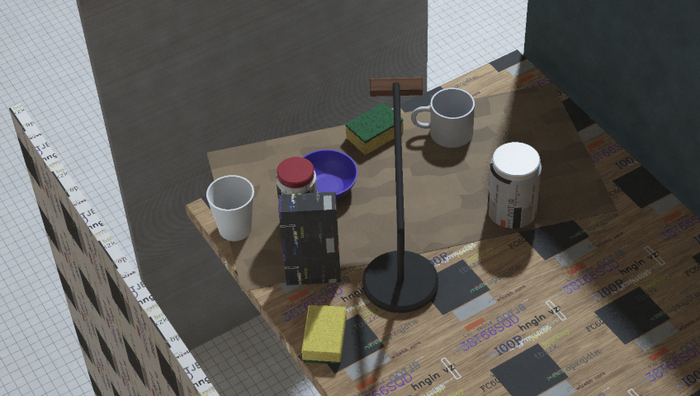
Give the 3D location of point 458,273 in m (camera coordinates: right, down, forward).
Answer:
(0.190, 0.132, 2.437)

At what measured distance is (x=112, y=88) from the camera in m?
2.746

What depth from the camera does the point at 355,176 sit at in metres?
2.545

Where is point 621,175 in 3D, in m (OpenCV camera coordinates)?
(0.503, -0.042, 2.579)

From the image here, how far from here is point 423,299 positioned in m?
2.378

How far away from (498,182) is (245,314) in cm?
122.2

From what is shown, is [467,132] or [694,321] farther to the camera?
[467,132]

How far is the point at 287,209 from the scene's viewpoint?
2290 mm

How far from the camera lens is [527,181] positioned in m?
2.409

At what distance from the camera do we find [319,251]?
236.4 centimetres

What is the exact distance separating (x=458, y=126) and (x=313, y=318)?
496mm

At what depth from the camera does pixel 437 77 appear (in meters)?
4.073

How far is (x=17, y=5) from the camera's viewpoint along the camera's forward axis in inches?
171.28

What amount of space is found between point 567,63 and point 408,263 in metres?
0.577

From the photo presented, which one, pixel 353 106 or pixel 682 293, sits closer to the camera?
pixel 682 293

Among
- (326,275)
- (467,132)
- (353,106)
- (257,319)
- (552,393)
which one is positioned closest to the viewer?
(552,393)

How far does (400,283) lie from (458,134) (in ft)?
1.178
